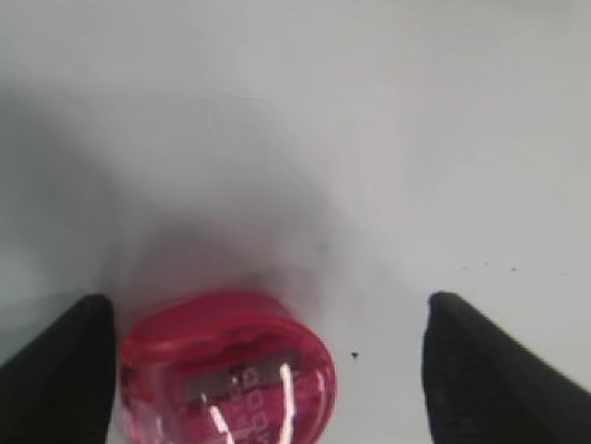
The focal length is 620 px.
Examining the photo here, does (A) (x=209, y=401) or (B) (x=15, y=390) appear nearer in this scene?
(B) (x=15, y=390)

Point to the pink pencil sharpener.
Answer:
(227, 392)

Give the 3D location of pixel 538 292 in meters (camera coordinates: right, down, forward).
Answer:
(0.064, 0.018, 0.172)

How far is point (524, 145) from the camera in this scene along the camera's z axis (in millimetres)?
159

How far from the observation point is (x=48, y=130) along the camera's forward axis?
0.358 ft

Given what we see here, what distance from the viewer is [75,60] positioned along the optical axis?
0.355 feet

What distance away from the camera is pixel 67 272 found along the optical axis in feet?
0.382

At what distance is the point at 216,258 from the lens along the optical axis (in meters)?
0.129

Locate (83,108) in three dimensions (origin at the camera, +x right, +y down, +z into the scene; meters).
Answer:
(-0.039, -0.021, 0.111)

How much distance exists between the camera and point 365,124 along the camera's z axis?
5.41 inches

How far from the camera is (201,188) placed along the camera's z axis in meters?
0.124

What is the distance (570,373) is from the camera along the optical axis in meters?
0.184

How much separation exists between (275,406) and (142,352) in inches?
1.09

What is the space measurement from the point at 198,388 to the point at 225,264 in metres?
0.026

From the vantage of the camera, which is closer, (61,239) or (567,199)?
(61,239)

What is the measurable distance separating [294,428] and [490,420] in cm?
4.3

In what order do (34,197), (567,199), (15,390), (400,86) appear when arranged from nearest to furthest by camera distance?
(15,390)
(34,197)
(400,86)
(567,199)
